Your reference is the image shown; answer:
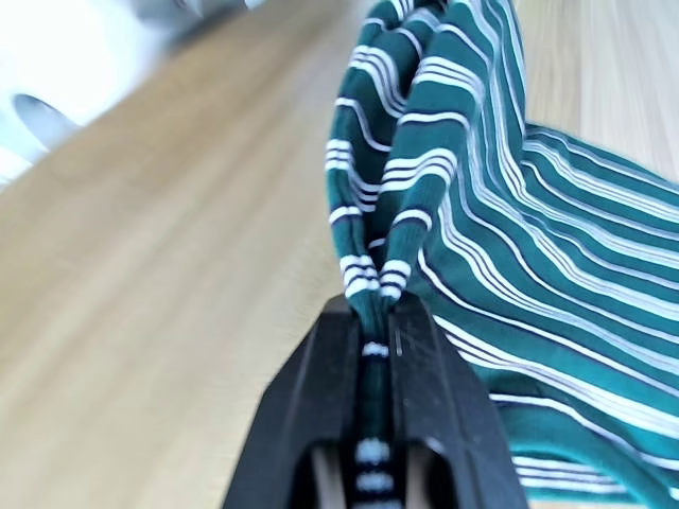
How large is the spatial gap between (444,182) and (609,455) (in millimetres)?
141

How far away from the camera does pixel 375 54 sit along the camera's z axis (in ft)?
0.35

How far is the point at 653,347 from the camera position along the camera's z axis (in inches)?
6.59

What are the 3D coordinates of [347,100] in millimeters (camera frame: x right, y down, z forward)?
(1, -55, 103)

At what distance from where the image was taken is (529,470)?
0.422 ft

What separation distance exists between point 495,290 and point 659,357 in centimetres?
9.7

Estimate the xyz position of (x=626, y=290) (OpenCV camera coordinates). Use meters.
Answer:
(0.158, 0.010, 0.180)

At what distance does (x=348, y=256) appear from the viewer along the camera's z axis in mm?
81

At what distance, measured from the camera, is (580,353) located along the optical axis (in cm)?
15.4

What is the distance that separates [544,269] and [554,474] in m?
0.10

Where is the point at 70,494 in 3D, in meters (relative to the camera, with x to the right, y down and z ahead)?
(-0.070, 0.057, 0.081)

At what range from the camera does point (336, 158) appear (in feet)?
0.32

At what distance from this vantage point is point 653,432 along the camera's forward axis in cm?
14.7

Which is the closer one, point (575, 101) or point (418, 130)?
point (418, 130)

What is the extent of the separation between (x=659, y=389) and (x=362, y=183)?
18.1 centimetres

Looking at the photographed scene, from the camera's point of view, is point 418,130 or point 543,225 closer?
point 418,130

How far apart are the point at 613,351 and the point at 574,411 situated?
0.04 meters

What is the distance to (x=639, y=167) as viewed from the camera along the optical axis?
0.23 metres

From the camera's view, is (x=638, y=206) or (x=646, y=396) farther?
(x=638, y=206)

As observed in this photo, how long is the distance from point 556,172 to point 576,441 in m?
0.16

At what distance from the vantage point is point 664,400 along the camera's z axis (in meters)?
0.15

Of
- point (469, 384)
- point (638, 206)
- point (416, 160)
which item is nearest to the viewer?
point (469, 384)

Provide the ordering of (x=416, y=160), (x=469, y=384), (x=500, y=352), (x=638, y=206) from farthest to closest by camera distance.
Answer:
(x=638, y=206) → (x=500, y=352) → (x=416, y=160) → (x=469, y=384)
